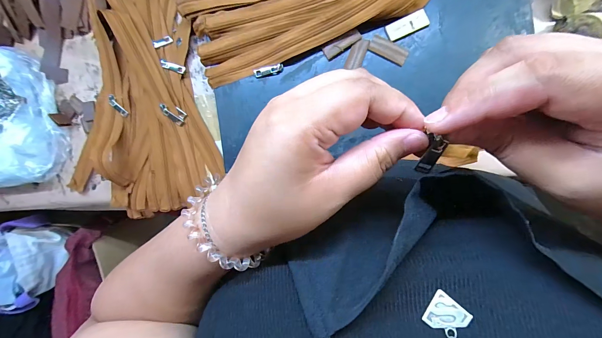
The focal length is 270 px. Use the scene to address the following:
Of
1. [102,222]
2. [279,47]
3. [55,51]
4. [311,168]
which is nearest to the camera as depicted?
[311,168]

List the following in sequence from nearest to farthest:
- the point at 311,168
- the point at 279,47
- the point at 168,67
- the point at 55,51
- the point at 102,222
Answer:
the point at 311,168 < the point at 279,47 < the point at 168,67 < the point at 55,51 < the point at 102,222

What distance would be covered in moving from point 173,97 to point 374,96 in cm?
35.5

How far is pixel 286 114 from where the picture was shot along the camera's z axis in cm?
13.4

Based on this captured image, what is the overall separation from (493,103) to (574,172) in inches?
2.01

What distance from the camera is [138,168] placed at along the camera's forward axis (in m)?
0.414

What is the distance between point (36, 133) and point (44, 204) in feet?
0.417

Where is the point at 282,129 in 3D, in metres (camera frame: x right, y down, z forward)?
(-0.009, -0.019, 0.131)

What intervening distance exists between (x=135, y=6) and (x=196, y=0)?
9.8 centimetres

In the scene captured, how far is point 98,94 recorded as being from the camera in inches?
16.59

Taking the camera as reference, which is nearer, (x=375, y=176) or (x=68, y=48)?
(x=375, y=176)

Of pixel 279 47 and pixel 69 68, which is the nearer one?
pixel 279 47

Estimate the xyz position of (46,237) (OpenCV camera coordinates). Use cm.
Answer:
(-52.8, 14.2, 55.8)

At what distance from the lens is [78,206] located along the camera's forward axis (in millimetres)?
440

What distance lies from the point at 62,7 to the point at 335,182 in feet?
1.717

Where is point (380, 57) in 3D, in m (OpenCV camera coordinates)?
(0.102, -0.143, 0.344)

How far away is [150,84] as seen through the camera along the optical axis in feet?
1.292

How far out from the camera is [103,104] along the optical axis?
41.7 centimetres

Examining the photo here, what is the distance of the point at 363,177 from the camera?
0.144 metres

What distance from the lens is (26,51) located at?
1.422 ft

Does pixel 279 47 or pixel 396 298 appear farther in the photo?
pixel 279 47

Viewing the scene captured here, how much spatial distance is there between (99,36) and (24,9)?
0.131 m

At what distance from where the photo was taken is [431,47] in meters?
0.333
